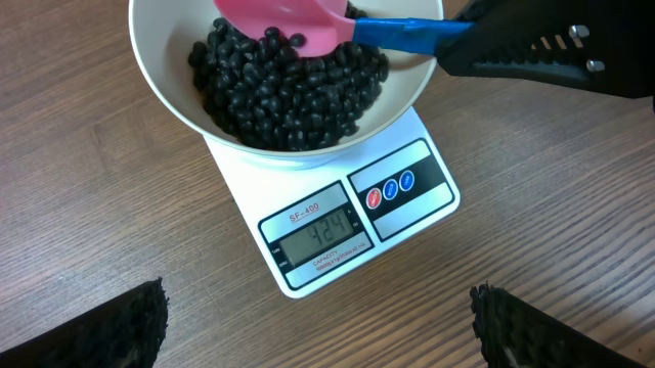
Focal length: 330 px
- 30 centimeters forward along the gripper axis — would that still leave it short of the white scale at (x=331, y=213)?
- No
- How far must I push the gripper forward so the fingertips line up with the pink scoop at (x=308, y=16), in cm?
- About 12.4 centimeters along the axis.
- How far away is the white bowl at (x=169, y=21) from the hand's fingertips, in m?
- Distance is 0.197 meters.
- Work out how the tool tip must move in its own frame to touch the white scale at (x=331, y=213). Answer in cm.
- It's 0.2 centimeters to the right, 5.3 centimeters down and 13.8 centimeters forward in the gripper's frame.
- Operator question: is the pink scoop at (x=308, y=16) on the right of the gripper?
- No
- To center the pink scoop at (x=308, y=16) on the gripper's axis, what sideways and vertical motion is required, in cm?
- Aligning the claw with the pink scoop at (x=308, y=16) in the gripper frame takes 1.0 centimeters to the left and 7.5 centimeters up.
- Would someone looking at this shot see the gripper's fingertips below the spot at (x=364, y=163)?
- Yes.
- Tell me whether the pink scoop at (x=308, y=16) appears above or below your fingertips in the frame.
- The pink scoop at (x=308, y=16) appears above the fingertips in the frame.
